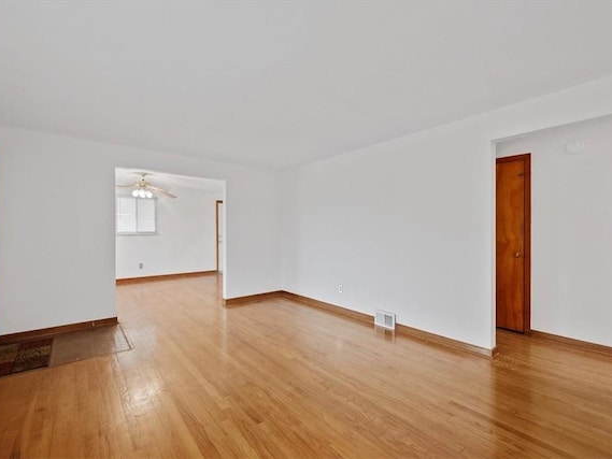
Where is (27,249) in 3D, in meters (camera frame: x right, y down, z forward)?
(-3.31, 0.24, 3.45)

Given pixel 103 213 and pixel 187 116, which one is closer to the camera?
pixel 187 116

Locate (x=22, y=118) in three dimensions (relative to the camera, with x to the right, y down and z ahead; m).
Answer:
(-3.05, -1.19, 3.12)

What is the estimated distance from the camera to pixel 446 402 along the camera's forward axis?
2.20 metres

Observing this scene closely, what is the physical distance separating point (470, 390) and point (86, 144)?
16.5 feet

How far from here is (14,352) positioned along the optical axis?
3.02 metres

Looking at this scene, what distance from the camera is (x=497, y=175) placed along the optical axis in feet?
12.6

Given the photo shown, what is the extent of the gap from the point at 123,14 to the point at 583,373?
431cm

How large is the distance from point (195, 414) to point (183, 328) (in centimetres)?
193

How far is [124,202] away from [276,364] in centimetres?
629

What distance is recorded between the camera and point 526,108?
110 inches

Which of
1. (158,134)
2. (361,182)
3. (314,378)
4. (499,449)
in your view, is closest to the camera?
(499,449)

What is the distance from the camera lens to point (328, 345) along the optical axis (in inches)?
129

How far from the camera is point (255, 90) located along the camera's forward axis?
8.16 ft

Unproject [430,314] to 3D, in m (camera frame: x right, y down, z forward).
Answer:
(1.45, 0.99, 3.48)

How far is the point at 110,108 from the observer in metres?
2.81

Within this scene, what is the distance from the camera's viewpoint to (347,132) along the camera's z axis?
3.63 metres

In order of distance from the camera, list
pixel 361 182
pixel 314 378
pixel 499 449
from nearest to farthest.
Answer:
pixel 499 449 < pixel 314 378 < pixel 361 182

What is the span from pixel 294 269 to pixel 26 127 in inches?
166

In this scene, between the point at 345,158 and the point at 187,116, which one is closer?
the point at 187,116

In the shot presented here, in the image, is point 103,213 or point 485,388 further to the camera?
point 103,213

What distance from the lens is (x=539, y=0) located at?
158 centimetres

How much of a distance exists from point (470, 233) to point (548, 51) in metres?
1.69
